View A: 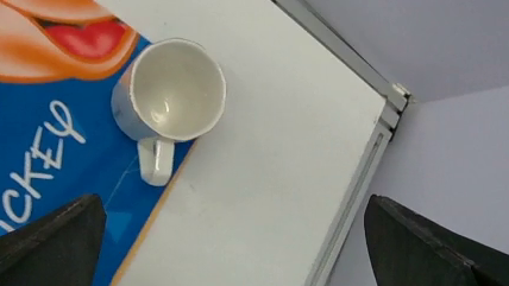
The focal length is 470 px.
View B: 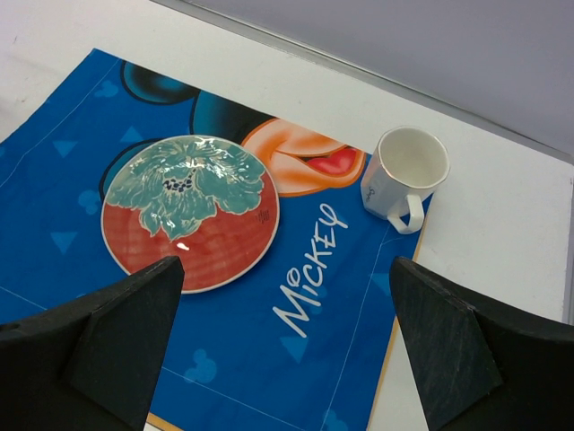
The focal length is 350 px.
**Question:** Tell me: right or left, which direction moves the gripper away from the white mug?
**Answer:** left

